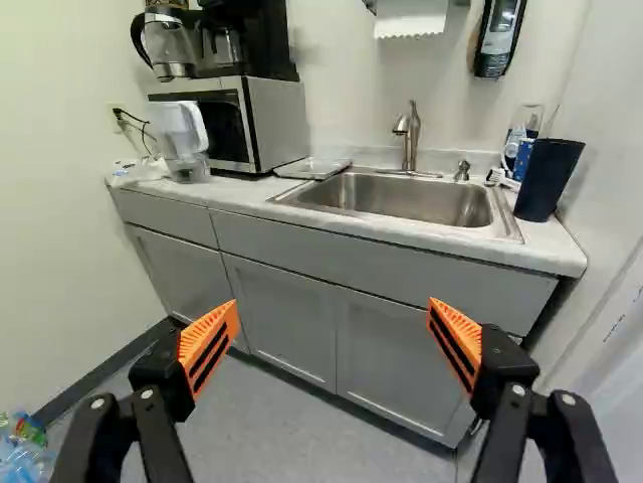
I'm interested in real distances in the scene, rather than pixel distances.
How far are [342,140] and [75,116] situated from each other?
963 millimetres

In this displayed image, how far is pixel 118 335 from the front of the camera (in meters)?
1.10

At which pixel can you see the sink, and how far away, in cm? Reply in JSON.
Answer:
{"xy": [412, 199], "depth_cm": 88.5}

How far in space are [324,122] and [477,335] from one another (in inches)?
43.43

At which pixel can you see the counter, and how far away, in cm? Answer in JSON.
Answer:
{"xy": [552, 243], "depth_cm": 45.7}

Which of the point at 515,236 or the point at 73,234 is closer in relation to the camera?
the point at 515,236

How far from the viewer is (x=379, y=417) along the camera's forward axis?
2.994ft

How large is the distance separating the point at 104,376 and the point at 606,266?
5.577 feet

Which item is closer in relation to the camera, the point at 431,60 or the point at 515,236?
the point at 515,236

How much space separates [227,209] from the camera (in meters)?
0.70

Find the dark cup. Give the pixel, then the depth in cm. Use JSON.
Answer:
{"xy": [548, 181], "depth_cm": 48.4}

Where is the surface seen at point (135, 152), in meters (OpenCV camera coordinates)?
(-0.816, -0.416, 0.975)

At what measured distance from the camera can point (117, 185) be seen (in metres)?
0.81

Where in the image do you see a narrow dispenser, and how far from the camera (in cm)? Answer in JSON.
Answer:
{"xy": [499, 34], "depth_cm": 64.2}

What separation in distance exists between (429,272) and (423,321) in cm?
14.7

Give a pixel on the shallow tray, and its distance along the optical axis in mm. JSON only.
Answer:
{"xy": [313, 167], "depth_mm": 942}

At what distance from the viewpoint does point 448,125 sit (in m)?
0.87

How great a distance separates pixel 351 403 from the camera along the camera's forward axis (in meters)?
0.96

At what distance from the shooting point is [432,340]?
2.066ft

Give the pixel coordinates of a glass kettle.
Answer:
(169, 45)

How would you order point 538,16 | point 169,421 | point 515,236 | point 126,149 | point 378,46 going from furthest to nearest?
1. point 126,149
2. point 378,46
3. point 538,16
4. point 515,236
5. point 169,421

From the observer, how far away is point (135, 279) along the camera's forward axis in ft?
3.62

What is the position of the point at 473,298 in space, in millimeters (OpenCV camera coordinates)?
(315, 101, 531)
